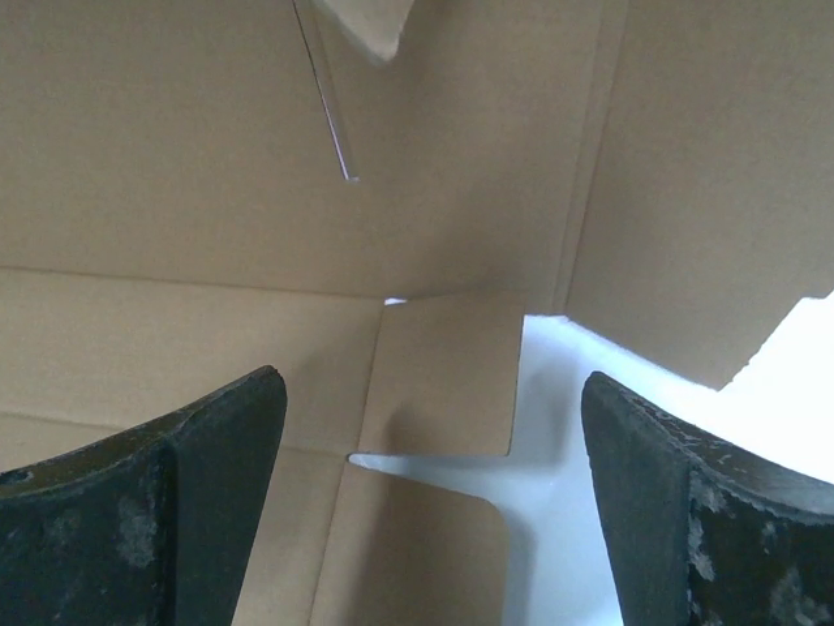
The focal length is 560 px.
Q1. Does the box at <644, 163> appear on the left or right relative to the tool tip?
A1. Right.

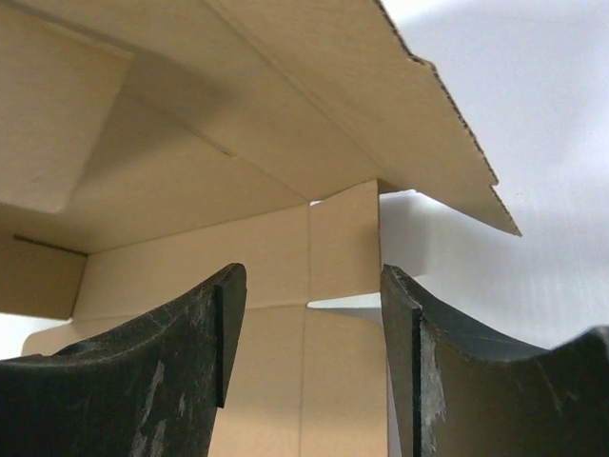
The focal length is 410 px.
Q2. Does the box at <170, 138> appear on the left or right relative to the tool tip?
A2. Left.

